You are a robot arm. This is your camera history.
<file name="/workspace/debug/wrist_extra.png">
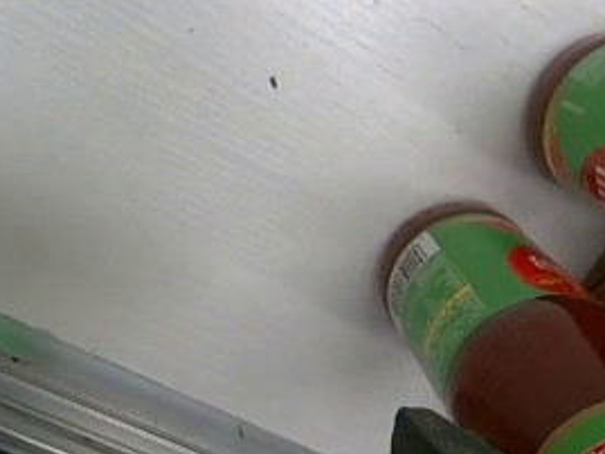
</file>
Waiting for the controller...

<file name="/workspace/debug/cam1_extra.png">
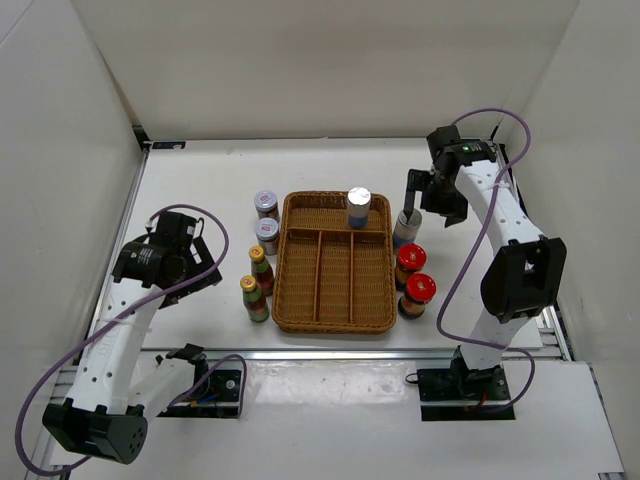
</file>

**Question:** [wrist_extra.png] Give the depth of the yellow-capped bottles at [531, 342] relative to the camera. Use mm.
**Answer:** 230 millimetres

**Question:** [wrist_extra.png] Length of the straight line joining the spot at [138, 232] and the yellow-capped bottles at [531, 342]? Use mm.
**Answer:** 139 millimetres

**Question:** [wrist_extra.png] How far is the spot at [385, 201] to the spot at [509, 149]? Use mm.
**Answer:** 45 millimetres

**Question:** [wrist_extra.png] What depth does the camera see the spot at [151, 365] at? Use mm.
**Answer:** 324 millimetres

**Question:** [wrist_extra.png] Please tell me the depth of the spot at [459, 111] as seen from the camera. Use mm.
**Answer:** 310 millimetres

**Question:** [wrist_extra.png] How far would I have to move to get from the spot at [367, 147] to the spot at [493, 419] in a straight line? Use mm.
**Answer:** 116 millimetres

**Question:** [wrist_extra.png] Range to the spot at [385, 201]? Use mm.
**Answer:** 316 millimetres

